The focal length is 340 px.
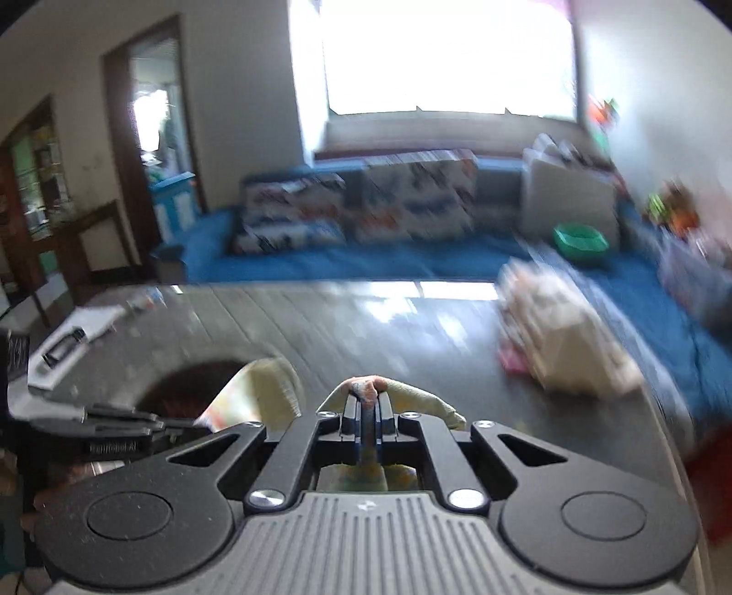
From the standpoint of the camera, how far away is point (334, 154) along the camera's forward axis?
78.59 inches

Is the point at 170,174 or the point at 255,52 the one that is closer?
the point at 255,52

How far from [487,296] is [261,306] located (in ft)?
1.329

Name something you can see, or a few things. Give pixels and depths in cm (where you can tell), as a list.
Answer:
- green basin (581,240): 134.0 cm
- blue sofa (366,261): 152.5 cm
- garment (275,385)

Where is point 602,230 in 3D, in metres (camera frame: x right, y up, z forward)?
(1.249, 0.468, 1.444)

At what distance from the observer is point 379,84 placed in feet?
7.070

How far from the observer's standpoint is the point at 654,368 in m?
0.735

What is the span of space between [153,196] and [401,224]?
2.454 m

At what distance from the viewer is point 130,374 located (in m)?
0.460

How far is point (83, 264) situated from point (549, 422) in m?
3.556

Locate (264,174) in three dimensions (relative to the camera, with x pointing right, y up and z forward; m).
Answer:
(-0.634, 0.897, 1.906)

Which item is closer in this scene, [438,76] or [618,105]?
[618,105]

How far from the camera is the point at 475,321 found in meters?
0.512

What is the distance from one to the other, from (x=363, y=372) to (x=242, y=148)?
1.977 metres

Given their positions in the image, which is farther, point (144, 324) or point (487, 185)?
point (487, 185)

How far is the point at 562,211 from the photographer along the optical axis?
1.521 m

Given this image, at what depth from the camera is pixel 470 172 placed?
5.239 feet

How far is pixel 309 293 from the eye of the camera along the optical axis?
2.064ft
